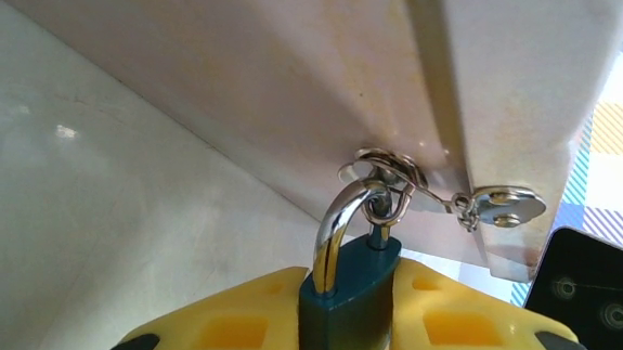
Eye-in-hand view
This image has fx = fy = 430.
1. At what distance from the camera does the padlock appear?
0.08 m
